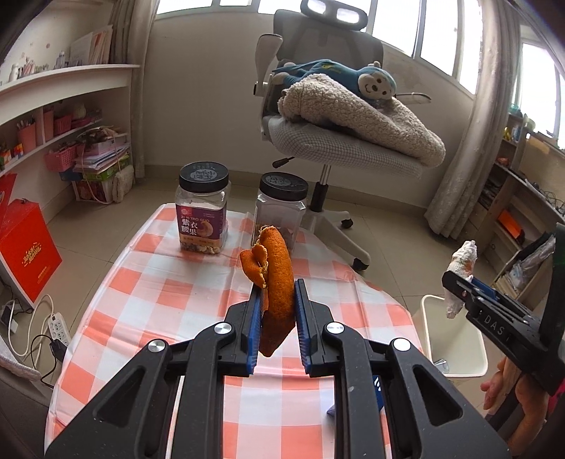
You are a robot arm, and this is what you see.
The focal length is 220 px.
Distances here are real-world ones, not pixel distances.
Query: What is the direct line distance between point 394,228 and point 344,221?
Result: 15.9 in
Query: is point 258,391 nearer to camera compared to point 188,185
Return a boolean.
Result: True
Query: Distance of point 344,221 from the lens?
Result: 43.0 in
